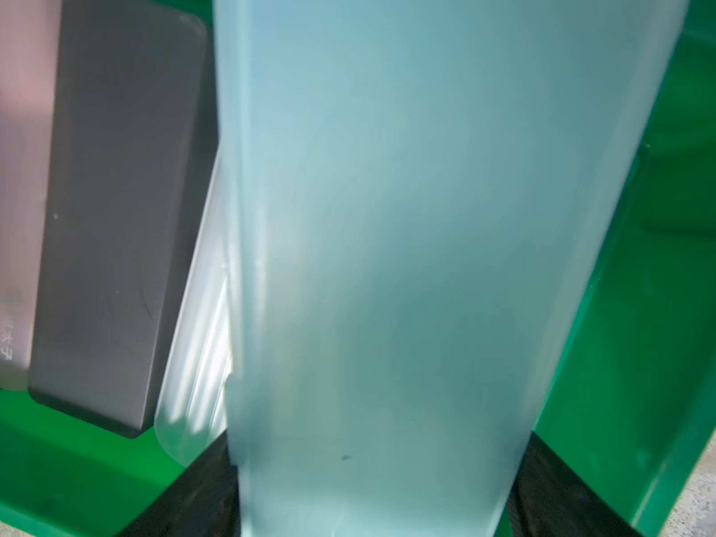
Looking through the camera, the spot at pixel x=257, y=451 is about 7.7 cm away.
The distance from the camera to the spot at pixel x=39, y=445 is 15.7 cm.
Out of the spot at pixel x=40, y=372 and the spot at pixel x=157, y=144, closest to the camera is the spot at pixel x=157, y=144.
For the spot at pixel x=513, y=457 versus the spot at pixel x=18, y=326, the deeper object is the spot at pixel x=18, y=326.
